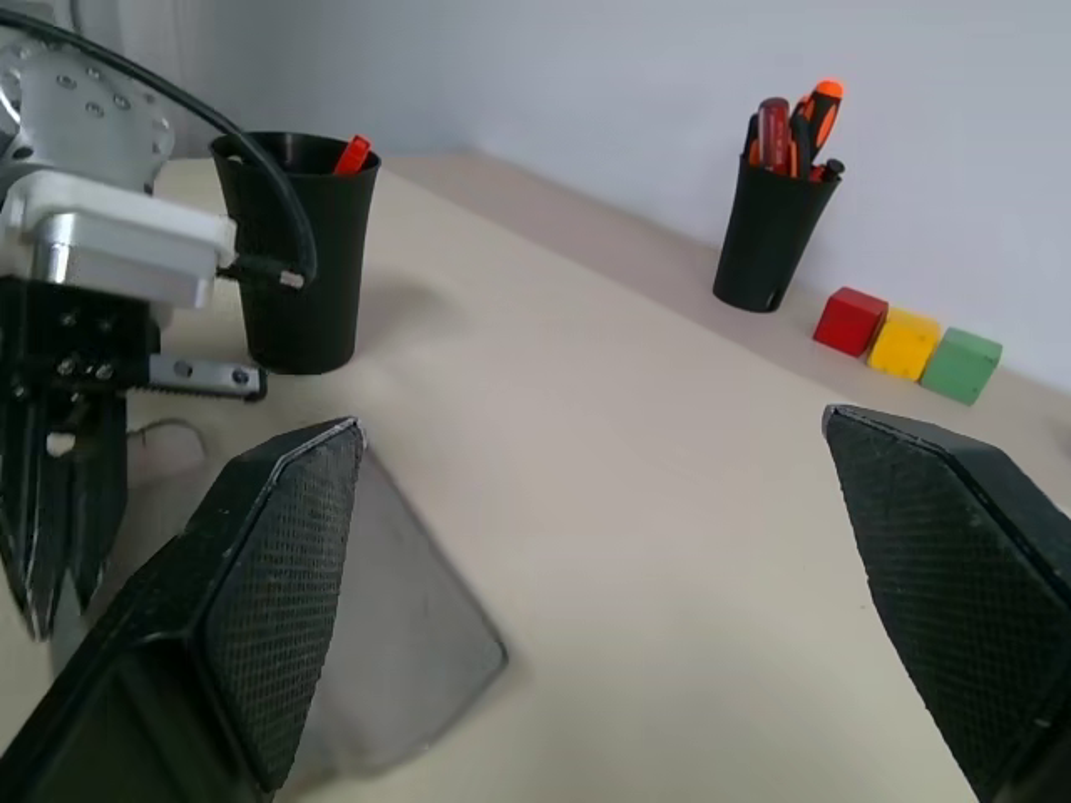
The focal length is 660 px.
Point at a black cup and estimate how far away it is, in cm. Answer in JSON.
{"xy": [778, 209], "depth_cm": 50.9}
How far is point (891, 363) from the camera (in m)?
0.496
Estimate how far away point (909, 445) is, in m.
0.079
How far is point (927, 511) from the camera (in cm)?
7.5
